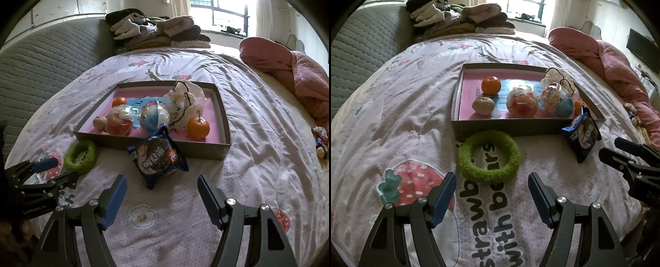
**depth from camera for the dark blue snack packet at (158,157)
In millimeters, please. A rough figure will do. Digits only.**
154

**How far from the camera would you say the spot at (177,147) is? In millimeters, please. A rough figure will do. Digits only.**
154

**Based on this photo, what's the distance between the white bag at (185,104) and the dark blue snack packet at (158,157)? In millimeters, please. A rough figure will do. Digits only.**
122

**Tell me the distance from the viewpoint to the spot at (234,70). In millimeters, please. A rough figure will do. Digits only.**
432

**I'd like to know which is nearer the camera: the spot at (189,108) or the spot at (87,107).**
spot at (189,108)

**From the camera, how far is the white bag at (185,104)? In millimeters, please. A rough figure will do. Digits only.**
223

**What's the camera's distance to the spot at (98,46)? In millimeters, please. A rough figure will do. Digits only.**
799

